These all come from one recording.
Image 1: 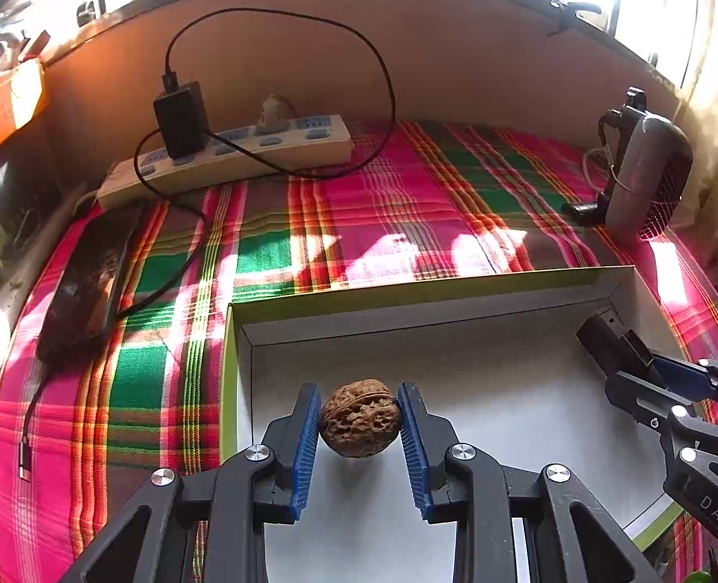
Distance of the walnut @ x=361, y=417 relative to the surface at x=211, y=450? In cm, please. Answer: 7.4
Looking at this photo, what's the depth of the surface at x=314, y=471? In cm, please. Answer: 11.4
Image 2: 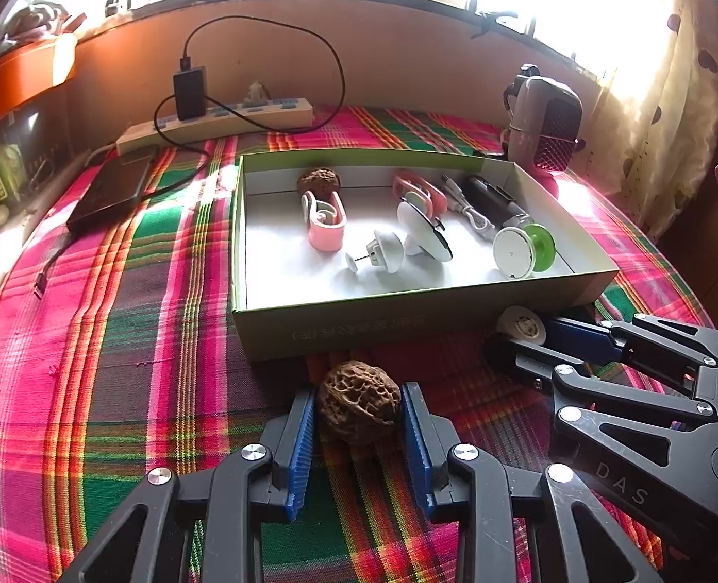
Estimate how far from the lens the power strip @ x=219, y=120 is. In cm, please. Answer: 31.1
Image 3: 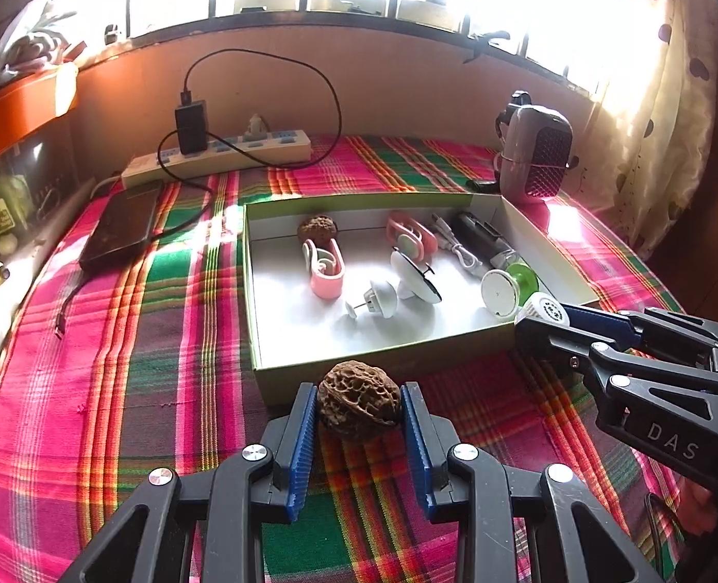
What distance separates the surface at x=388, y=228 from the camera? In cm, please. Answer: 25.7
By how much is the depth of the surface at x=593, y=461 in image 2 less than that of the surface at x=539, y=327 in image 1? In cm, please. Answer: 9.8
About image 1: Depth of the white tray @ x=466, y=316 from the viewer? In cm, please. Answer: 15.8
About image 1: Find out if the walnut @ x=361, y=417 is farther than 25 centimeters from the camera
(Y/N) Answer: N.
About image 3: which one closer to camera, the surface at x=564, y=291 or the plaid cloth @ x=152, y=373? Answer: plaid cloth @ x=152, y=373
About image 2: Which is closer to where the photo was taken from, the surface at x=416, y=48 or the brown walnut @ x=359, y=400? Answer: brown walnut @ x=359, y=400
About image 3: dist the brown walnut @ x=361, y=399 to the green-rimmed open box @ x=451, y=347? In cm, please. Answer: 7.0
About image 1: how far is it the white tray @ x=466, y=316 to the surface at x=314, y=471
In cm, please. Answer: 10.6
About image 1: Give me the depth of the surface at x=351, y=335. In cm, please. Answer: 15.3
